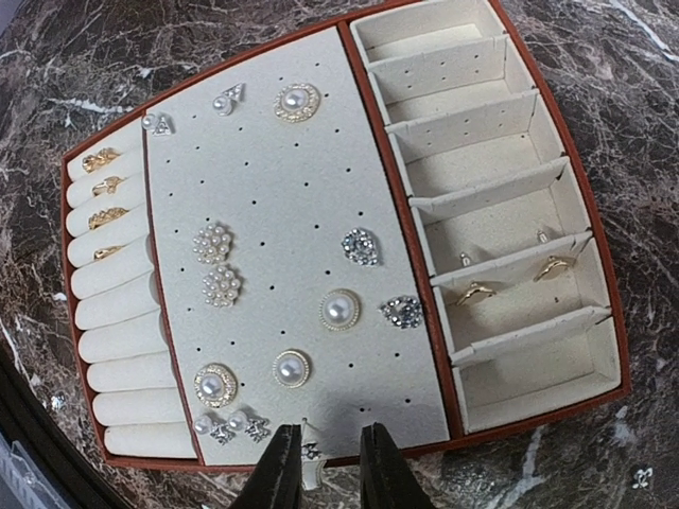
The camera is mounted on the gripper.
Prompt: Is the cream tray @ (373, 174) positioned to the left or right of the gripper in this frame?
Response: Right.

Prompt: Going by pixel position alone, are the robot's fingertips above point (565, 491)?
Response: Yes.

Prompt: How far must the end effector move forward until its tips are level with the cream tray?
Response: 47 millimetres.

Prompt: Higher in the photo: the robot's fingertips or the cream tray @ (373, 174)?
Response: The cream tray @ (373, 174).

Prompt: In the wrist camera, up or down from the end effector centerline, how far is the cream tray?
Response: Up: 63 millimetres.

